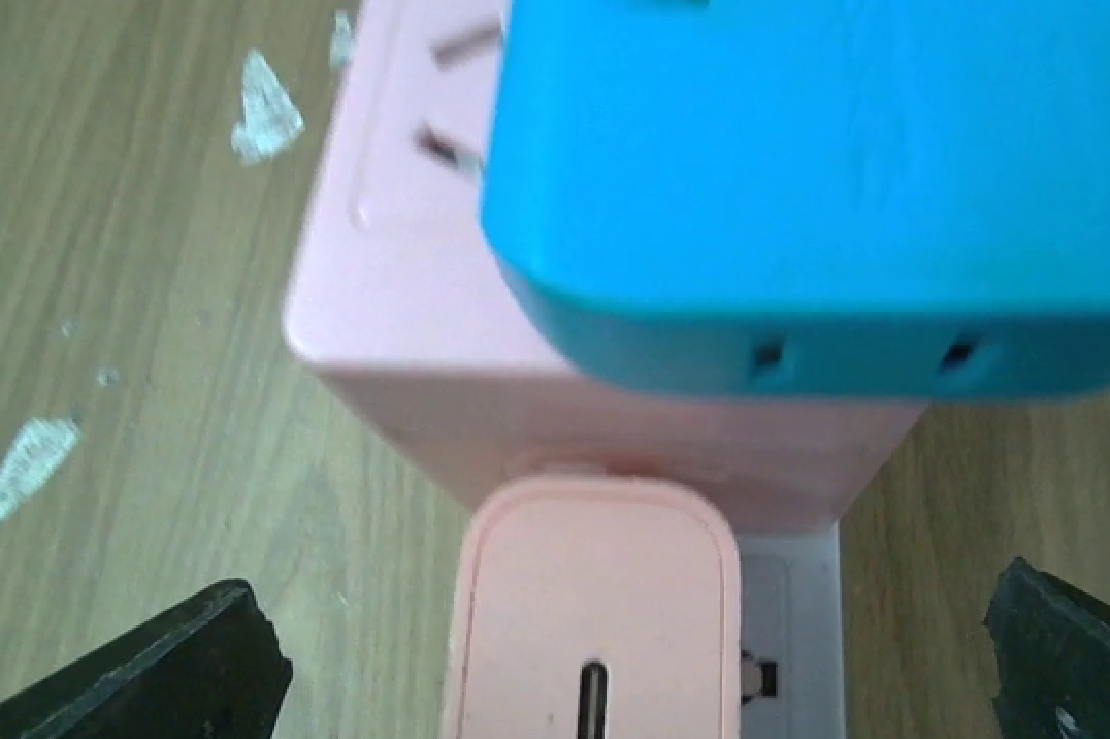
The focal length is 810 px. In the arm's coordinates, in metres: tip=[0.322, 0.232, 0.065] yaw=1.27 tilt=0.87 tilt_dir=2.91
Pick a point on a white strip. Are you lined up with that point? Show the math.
White strip: pixel (42, 442)
Spot straight below the gripper: (634, 625)
Gap right in the picture ≈ -0.133 m
Gap up in the picture ≈ 0.043 m
Picture right, in the arm's axes = (cos(yaw), sin(yaw)) = (cos(1.27), sin(1.27)) = (0.296, 0.955)
Picture up, in the arm's axes = (-sin(yaw), cos(yaw)) = (-0.955, 0.296)
Move = gap right · picture right + gap up · picture up = -0.133 · (0.296, 0.955) + 0.043 · (-0.955, 0.296) = (-0.080, -0.114) m
New position = tip + move = (0.322, 0.232) + (-0.080, -0.114) = (0.242, 0.118) m
Distance to move = √((-0.080)² + (-0.114)²) = 0.139 m
Lined up (within 0.02 m)? 0.139 ≥ 0.02, so no
